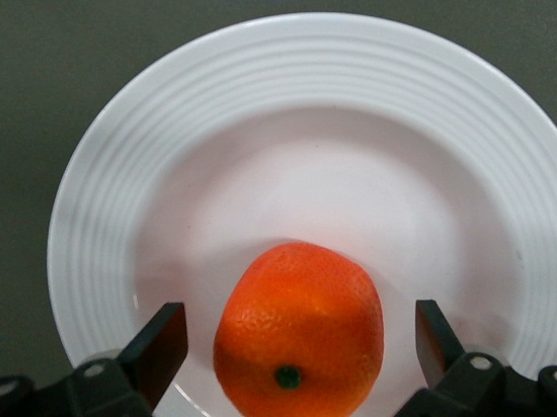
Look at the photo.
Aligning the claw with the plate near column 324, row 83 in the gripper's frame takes 0.9 centimeters to the right and 9.8 centimeters up.
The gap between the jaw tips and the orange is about 3.6 centimeters.
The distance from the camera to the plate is 13.9 centimeters.
